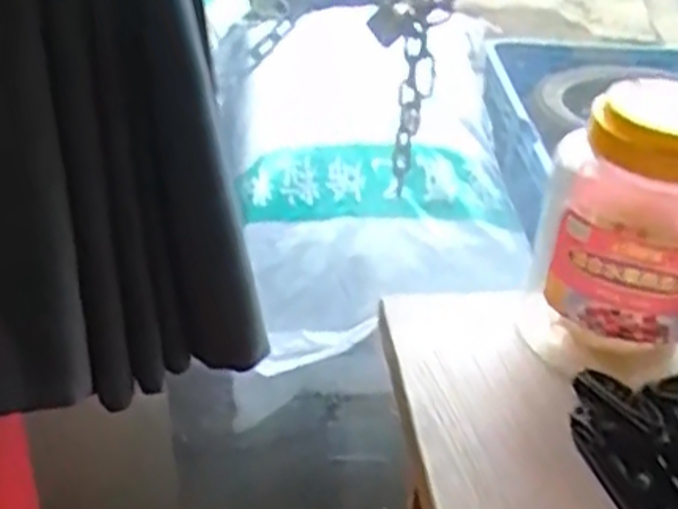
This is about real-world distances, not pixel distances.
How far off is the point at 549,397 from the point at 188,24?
320mm

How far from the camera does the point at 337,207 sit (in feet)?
3.940

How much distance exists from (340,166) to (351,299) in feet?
0.601

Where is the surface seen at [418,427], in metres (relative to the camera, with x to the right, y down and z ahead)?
(0.044, 0.097, 0.504)

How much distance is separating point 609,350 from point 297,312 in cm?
59.5

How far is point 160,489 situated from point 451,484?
0.802 metres

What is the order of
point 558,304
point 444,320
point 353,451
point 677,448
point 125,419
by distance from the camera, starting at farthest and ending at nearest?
point 353,451, point 125,419, point 444,320, point 558,304, point 677,448

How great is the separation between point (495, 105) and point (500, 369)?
3.321ft

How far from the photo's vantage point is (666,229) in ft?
1.812

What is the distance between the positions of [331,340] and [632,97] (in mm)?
655

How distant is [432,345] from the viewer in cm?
62.4

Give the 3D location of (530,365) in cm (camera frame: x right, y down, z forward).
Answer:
(11.9, 6.9, 55.9)

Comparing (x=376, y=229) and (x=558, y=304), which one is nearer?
(x=558, y=304)

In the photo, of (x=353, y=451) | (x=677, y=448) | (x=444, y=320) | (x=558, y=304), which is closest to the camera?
(x=677, y=448)

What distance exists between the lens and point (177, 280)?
66.5 centimetres

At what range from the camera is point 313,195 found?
1185 mm

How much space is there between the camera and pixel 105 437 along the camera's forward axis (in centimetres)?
110.5

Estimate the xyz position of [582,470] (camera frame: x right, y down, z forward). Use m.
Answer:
(0.132, 0.117, 0.486)

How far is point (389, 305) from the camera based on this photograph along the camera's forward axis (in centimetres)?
60.2

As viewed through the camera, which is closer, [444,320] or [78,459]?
[444,320]

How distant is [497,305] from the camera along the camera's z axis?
637mm

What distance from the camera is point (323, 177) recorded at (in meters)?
1.184

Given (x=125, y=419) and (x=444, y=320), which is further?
(x=125, y=419)
